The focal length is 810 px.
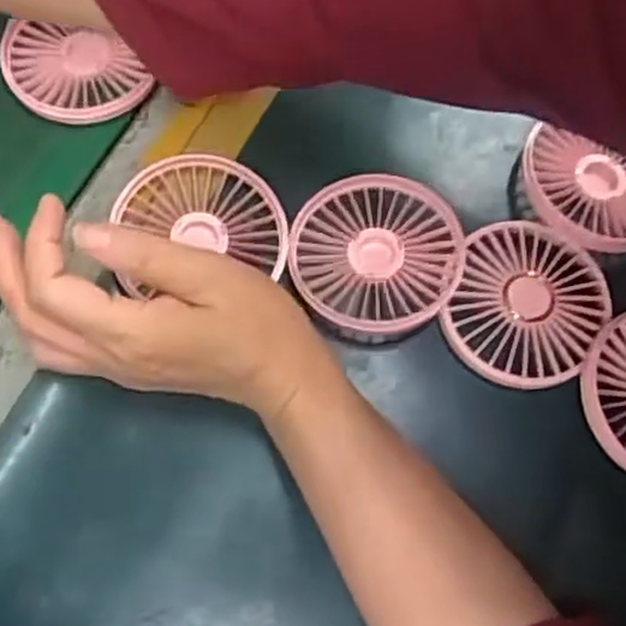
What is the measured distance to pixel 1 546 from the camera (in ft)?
1.19

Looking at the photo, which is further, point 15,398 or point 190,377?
point 15,398

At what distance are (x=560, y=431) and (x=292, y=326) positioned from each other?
179 millimetres

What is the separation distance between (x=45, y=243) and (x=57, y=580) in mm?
155

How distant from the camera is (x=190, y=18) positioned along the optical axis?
1.191 feet

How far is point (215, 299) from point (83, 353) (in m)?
0.06

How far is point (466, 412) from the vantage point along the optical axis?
0.44 m

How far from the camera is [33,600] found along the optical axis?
35.9 cm

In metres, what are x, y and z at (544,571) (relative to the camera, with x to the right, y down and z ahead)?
(0.114, 0.127, 0.396)

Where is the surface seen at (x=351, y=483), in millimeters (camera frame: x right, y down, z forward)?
(16, 71, 337)

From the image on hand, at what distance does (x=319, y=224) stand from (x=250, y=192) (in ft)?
0.13

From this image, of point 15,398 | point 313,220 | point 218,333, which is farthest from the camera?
point 313,220

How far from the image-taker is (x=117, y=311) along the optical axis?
32.7 centimetres

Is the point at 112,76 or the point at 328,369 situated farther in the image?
the point at 112,76

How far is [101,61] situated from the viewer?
1.488 ft

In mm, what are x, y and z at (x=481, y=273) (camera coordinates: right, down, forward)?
(87, -20, 419)

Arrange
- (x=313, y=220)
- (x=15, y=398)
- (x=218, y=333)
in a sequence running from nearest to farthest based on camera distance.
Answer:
(x=218, y=333), (x=15, y=398), (x=313, y=220)

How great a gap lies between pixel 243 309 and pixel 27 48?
22.8 centimetres

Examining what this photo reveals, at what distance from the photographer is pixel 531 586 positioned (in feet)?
1.12

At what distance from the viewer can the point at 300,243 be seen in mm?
423

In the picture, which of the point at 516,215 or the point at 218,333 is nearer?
the point at 218,333

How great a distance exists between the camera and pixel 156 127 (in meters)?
0.44

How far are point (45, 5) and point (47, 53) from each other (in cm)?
4.3
